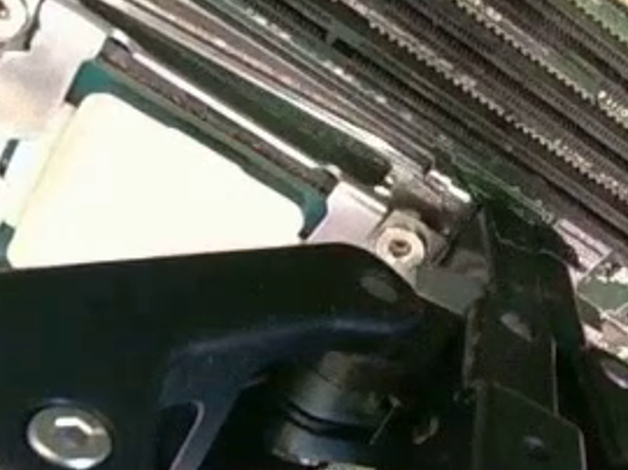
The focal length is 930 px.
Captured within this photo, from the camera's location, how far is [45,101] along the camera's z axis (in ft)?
0.48

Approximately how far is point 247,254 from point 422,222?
0.05 metres

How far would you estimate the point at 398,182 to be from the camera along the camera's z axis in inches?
5.94

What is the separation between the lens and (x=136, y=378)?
3.18 inches

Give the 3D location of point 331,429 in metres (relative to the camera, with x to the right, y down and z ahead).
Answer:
(0.002, 0.023, 0.106)

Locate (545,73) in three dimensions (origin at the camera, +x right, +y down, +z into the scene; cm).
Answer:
(3.4, -2.4, 13.5)

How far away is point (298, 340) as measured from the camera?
0.10 metres

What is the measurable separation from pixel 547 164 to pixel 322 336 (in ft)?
0.20

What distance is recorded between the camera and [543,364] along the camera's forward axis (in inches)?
4.36

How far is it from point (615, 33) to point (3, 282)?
0.292 feet

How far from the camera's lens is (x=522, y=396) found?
0.10m

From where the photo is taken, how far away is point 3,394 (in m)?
0.07

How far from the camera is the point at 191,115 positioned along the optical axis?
5.74 inches

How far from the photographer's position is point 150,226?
0.515 feet

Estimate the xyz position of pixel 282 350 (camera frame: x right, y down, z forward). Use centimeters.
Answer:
(-0.3, 1.2, 9.8)

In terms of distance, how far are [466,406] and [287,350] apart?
2.0cm

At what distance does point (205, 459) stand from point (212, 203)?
59 millimetres
